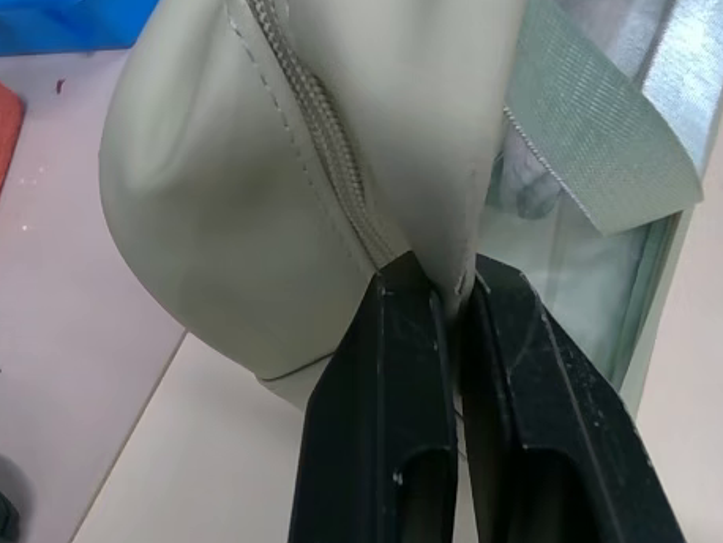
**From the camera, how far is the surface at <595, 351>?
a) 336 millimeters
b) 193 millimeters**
b) 193 millimeters

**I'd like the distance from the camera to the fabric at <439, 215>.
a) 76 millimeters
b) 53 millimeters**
a) 76 millimeters

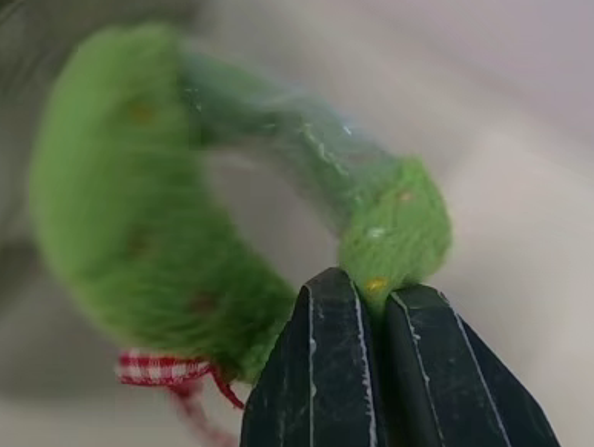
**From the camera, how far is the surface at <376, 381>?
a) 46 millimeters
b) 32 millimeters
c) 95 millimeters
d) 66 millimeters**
d) 66 millimeters

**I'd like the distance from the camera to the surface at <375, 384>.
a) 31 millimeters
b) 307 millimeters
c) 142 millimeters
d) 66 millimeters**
d) 66 millimeters

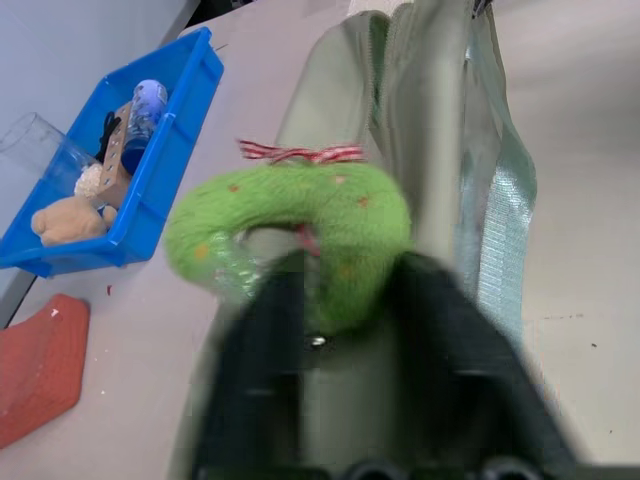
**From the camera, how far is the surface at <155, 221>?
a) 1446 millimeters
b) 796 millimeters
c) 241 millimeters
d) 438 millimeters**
d) 438 millimeters

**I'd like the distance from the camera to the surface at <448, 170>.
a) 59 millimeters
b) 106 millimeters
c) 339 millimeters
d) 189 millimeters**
b) 106 millimeters

